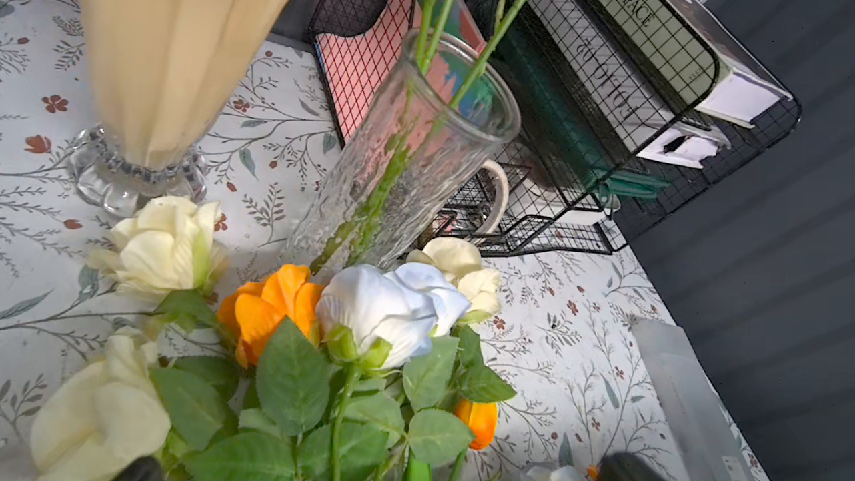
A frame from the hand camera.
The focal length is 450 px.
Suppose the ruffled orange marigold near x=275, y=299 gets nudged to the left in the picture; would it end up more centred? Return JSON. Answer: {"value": "no"}
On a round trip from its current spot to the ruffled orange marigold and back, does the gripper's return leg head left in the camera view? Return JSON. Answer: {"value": "no"}
